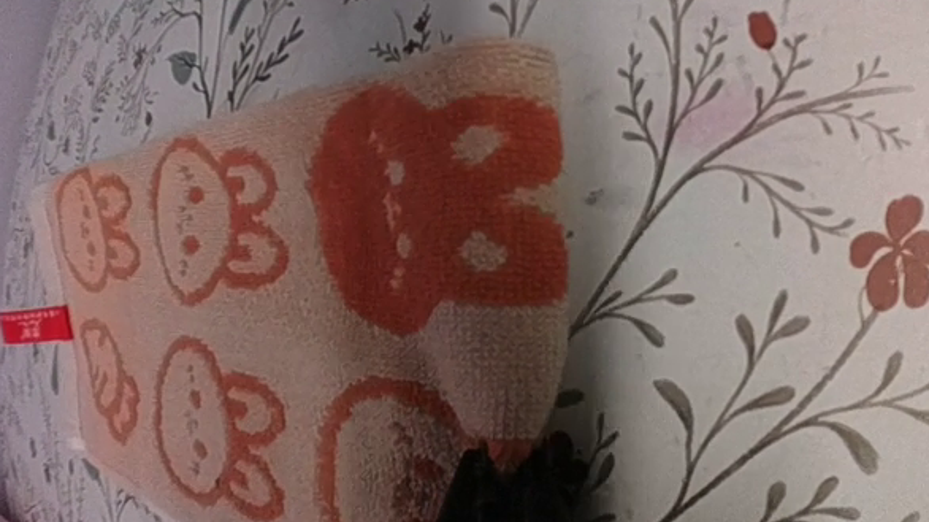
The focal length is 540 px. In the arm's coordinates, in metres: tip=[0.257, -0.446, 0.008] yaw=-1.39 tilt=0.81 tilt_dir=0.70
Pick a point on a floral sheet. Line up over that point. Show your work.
Floral sheet: pixel (772, 5)
Going straight down, the gripper lands at: (514, 465)
Offset right in the picture ≈ 0.056 m
Offset up in the picture ≈ 0.085 m
Picture right, in the arm's axes = (cos(yaw), sin(yaw)) = (cos(-1.39), sin(-1.39)) = (0.180, -0.984)
Picture up, in the arm's axes = (-sin(yaw), cos(yaw)) = (0.984, 0.180)
Move = offset right × picture right + offset up × picture up = 0.056 × (0.180, -0.984) + 0.085 × (0.984, 0.180) = (0.094, -0.040) m
Goal = tip + move = (0.257, -0.446) + (0.094, -0.040) = (0.351, -0.486) m
Distance to move = √(0.094² + (-0.040)²) = 0.102 m
Lined up to begin with (within 0.02 m)? 0.102 ≥ 0.02, so no
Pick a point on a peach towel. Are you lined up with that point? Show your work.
Peach towel: pixel (314, 283)
Going straight down, the gripper lands at: (514, 465)
Offset right in the picture ≈ -0.042 m
Offset up in the picture ≈ 0.036 m
Picture right, in the arm's axes = (cos(yaw), sin(yaw)) = (cos(-1.39), sin(-1.39)) = (0.180, -0.984)
Picture up, in the arm's axes = (-sin(yaw), cos(yaw)) = (0.984, 0.180)
Move = offset right × picture right + offset up × picture up = -0.042 × (0.180, -0.984) + 0.036 × (0.984, 0.180) = (0.028, 0.048) m
Goal = tip + move = (0.257, -0.446) + (0.028, 0.048) = (0.285, -0.398) m
Distance to move = √(0.028² + 0.048²) = 0.056 m
Lined up (within 0.02 m)? 0.056 ≥ 0.02, so no
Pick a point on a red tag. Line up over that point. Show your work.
Red tag: pixel (43, 324)
Going straight down, the gripper lands at: (514, 465)
Offset right in the picture ≈ -0.215 m
Offset up in the picture ≈ 0.014 m
Picture right, in the arm's axes = (cos(yaw), sin(yaw)) = (cos(-1.39), sin(-1.39)) = (0.180, -0.984)
Picture up, in the arm's axes = (-sin(yaw), cos(yaw)) = (0.984, 0.180)
Move = offset right × picture right + offset up × picture up = -0.215 × (0.180, -0.984) + 0.014 × (0.984, 0.180) = (-0.025, 0.214) m
Goal = tip + move = (0.257, -0.446) + (-0.025, 0.214) = (0.232, -0.232) m
Distance to move = √((-0.025)² + 0.214²) = 0.215 m
Lined up to begin with (within 0.02 m)? 0.215 ≥ 0.02, so no
